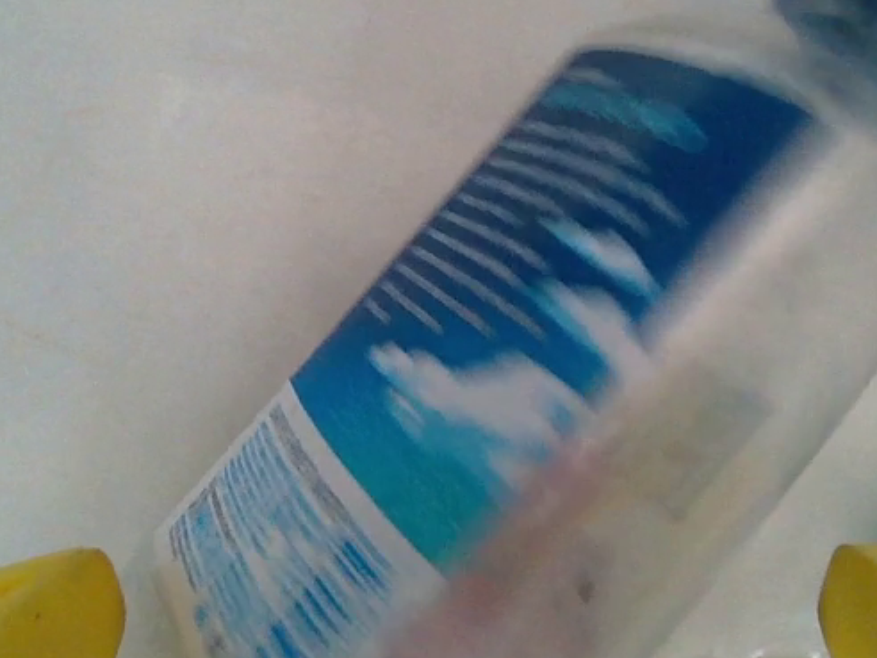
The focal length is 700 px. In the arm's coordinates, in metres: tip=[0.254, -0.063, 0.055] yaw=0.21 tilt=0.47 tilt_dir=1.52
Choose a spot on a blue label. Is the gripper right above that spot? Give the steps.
Blue label: pixel (498, 332)
Spot straight below the gripper: (441, 509)
Gap right in the picture ≈ 0.001 m
Gap up in the picture ≈ 0.034 m
Picture right, in the arm's axes = (cos(yaw), sin(yaw)) = (cos(0.21), sin(0.21)) = (0.978, 0.208)
Picture up, in the arm's axes = (-sin(yaw), cos(yaw)) = (-0.208, 0.978)
Move = gap right × picture right + gap up × picture up = 0.001 × (0.978, 0.208) + 0.034 × (-0.208, 0.978) = (-0.006, 0.033) m
Target = tip + move = (0.254, -0.063) + (-0.006, 0.033) = (0.248, -0.030) m
Length of the move = √((-0.006)² + 0.033²) = 0.034 m
Lined up (within 0.02 m)? 0.034 ≥ 0.02, so no
